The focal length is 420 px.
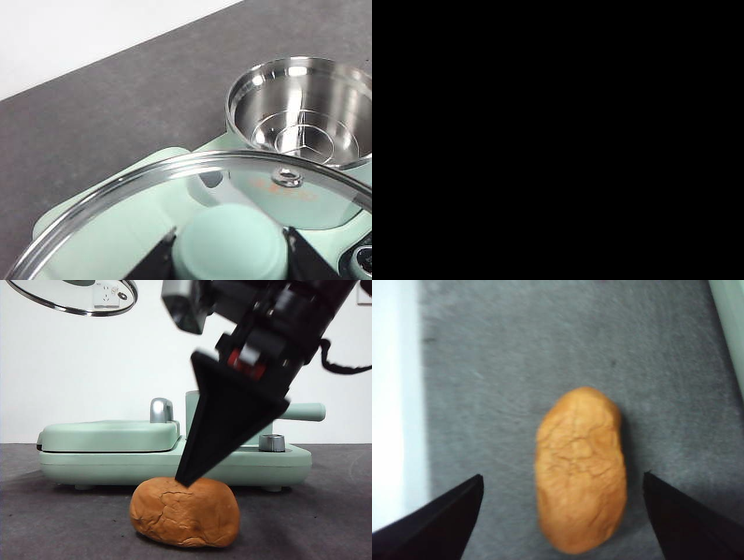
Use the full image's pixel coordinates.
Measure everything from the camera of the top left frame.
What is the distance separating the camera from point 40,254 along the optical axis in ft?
0.525

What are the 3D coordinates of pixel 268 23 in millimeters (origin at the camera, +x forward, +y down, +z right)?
(763, -211, 150)

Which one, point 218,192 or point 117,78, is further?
point 117,78

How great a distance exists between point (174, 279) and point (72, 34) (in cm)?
63.0

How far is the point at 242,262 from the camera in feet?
0.332

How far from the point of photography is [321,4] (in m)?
0.796

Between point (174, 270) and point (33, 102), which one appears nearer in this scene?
point (174, 270)

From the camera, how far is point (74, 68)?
71.1 centimetres

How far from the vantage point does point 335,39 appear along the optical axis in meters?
0.710

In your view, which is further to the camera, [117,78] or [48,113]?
[117,78]

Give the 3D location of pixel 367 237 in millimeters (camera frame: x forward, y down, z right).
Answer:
(371, 88, 164)

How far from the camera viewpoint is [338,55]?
2.217ft

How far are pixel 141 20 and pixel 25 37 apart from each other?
187 mm

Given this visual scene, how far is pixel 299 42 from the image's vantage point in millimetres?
711

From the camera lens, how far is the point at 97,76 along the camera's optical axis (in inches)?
27.11

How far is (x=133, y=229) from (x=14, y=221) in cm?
19.6

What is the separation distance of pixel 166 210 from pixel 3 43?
392mm
